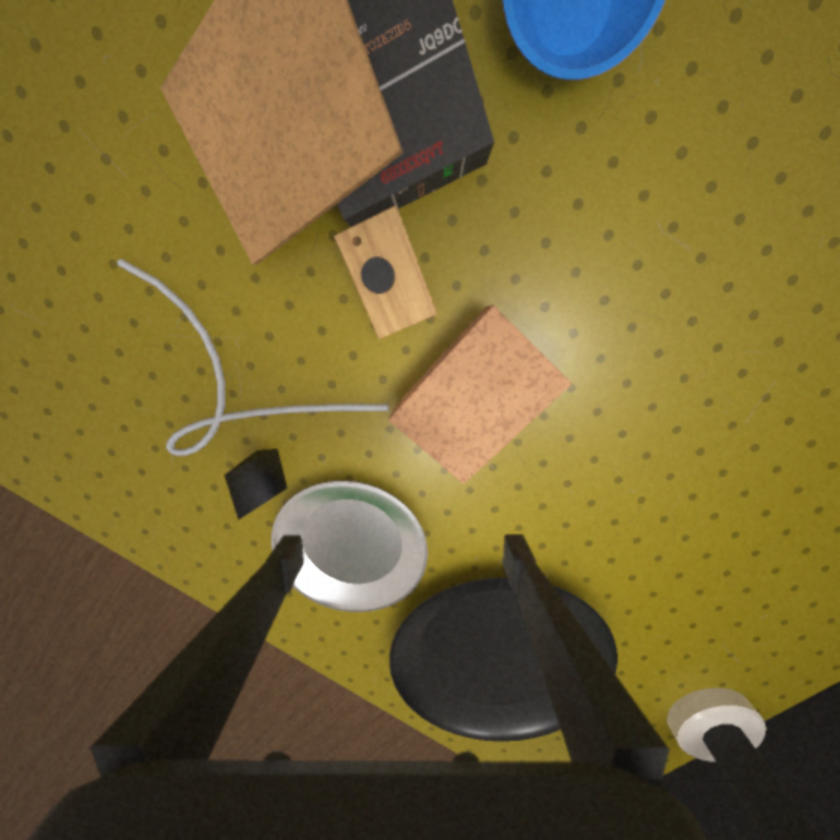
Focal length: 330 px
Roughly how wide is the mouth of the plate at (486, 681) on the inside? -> 23 cm
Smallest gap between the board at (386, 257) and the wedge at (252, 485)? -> 14 cm
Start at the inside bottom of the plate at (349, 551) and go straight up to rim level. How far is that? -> 1 cm
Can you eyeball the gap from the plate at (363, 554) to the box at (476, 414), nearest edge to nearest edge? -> 6 cm
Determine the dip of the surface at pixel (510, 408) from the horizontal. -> 0 deg
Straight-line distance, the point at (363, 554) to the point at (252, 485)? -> 12 cm
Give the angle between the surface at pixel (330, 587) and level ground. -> 21 deg
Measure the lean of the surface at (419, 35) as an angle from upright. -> 90 deg
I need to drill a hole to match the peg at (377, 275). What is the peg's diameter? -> 2 cm
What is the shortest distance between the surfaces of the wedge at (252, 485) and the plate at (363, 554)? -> 1 cm
